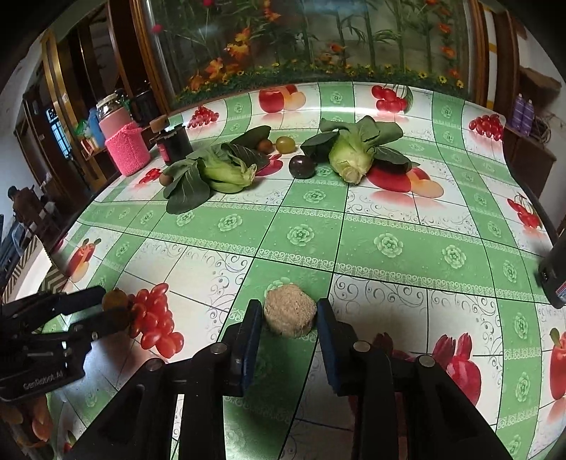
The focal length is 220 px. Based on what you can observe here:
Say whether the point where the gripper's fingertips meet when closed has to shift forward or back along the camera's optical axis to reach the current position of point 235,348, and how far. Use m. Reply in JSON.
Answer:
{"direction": "back", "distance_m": 0.050}

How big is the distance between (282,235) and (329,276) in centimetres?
5.3

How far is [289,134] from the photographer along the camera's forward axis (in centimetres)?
31.8

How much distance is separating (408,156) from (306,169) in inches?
5.91

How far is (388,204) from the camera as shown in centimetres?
18.1

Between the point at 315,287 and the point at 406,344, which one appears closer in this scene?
the point at 406,344

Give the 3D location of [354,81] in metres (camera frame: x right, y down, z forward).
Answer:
(0.335, -0.813, 0.765)

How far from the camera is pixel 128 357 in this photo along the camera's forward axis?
119 millimetres

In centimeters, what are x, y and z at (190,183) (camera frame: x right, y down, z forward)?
(-10.2, -7.4, 21.4)

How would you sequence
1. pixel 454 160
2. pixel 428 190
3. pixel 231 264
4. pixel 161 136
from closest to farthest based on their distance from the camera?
pixel 231 264, pixel 428 190, pixel 454 160, pixel 161 136

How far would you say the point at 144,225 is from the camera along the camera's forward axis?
0.221m

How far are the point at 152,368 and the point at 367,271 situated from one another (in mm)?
135

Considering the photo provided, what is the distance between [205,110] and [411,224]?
46.3 cm

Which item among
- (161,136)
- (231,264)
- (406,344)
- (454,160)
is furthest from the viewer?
(161,136)

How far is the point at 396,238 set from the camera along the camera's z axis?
0.155 m

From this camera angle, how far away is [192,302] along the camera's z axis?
0.145 m

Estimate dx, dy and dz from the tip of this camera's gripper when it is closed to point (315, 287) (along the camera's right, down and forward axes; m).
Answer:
(0.019, -0.013, 0.011)

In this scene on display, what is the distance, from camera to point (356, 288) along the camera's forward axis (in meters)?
0.135

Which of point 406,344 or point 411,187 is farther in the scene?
point 411,187

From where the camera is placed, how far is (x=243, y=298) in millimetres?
142

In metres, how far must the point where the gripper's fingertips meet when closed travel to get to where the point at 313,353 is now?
0.030

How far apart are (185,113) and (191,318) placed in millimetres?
495

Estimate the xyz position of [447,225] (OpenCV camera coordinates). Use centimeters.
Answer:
(14.6, -2.4, 15.5)

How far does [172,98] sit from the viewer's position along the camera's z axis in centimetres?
98.6

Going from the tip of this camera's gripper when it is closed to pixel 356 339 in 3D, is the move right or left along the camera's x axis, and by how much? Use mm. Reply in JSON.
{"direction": "right", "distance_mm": 29}

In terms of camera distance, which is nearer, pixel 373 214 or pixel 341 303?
pixel 341 303

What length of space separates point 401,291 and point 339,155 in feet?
0.457
